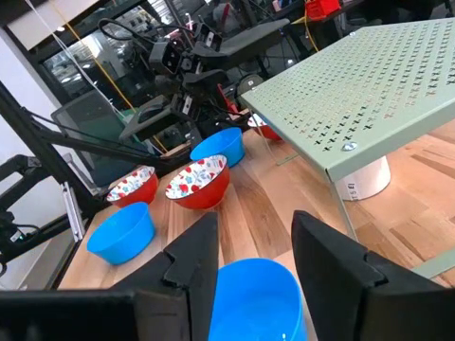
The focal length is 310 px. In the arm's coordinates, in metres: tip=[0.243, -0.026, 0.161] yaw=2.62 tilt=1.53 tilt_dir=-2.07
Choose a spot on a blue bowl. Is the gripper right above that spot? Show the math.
Blue bowl: at (123, 240)
Where the gripper would land: below the picture
Offset right in the picture: about -0.266 m
Offset up in the picture: about 0.306 m
Picture right, in the arm's axes = (cos(yaw), sin(yaw)) = (cos(2.62), sin(2.62)) = (-0.867, 0.498)
Picture up, in the arm's axes = (-sin(yaw), cos(yaw)) = (-0.498, -0.867)
Move = offset right * picture right + offset up * picture up = -0.266 * (-0.867, 0.498) + 0.306 * (-0.498, -0.867) = (0.078, -0.398) m
New position = tip + move = (0.243, -0.026) + (0.078, -0.398) = (0.321, -0.424) m
Distance to move = sqrt(0.078^2 + (-0.398)^2) = 0.406 m
Lined up (within 0.02 m)? 0.406 >= 0.02, so no
